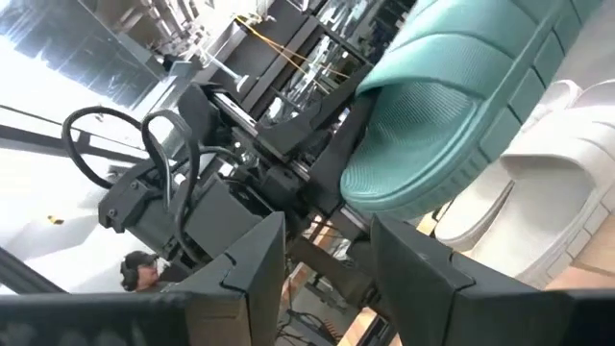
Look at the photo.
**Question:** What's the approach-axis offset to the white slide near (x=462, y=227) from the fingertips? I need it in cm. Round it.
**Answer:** 24

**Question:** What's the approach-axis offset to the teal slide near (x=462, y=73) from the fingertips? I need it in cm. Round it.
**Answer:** 4

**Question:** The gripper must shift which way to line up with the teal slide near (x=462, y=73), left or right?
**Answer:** right

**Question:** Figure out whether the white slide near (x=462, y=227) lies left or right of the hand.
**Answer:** right

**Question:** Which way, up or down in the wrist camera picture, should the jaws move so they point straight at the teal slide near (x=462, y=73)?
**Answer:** up

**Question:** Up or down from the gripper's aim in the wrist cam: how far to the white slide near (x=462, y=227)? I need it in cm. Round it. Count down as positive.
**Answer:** 15

